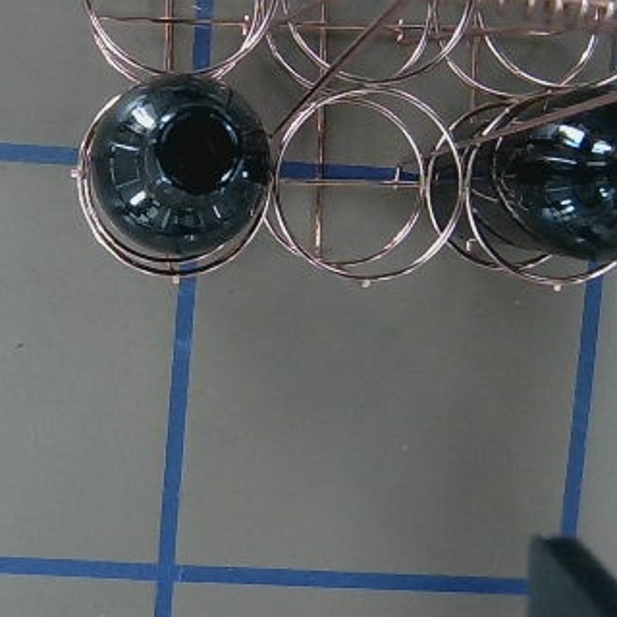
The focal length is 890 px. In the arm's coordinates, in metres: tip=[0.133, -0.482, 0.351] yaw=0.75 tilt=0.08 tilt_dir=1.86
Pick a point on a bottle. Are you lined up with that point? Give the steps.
Bottle: at (182, 164)
Where the gripper would land: (183, 322)
Gap right in the image ≈ -0.008 m
Gap up in the image ≈ 0.076 m
Image right, in the arm's axes = (cos(yaw), sin(yaw)) = (cos(0.75), sin(0.75)) = (0.732, 0.682)
Image up, in the arm's axes = (-sin(yaw), cos(yaw)) = (-0.682, 0.732)
Move = gap right * image right + gap up * image up = -0.008 * (0.732, 0.682) + 0.076 * (-0.682, 0.732) = (-0.058, 0.050) m
Target = tip + move = (0.133, -0.482) + (-0.058, 0.050) = (0.075, -0.432) m
Distance to move = sqrt((-0.058)^2 + 0.050^2) = 0.077 m
Lined up (within 0.02 m)? 0.077 >= 0.02, so no
